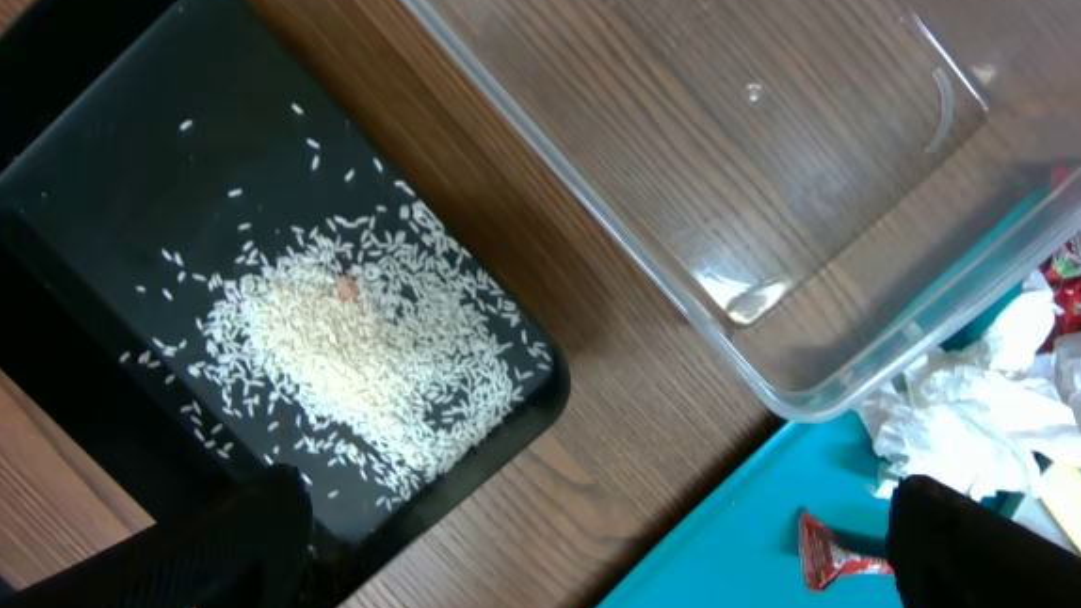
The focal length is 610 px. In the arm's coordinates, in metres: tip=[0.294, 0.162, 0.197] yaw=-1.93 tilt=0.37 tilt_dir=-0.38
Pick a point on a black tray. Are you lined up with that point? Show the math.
Black tray: pixel (112, 194)
Spot straight below the gripper: (594, 315)
Gap right in the image ≈ -0.231 m
Gap up in the image ≈ 0.055 m
Image right, in the arm's axes = (cos(yaw), sin(yaw)) = (cos(-1.93), sin(-1.93)) = (-0.352, -0.936)
Image up, in the arm's axes = (-sin(yaw), cos(yaw)) = (0.936, -0.352)
Move = gap right × image right + gap up × image up = -0.231 × (-0.352, -0.936) + 0.055 × (0.936, -0.352) = (0.133, 0.197) m
Goal = tip + move = (0.294, 0.162) + (0.133, 0.197) = (0.427, 0.359) m
Length of the move = √(0.133² + 0.197²) = 0.238 m
Lined up (within 0.02 m)? 0.238 ≥ 0.02, so no
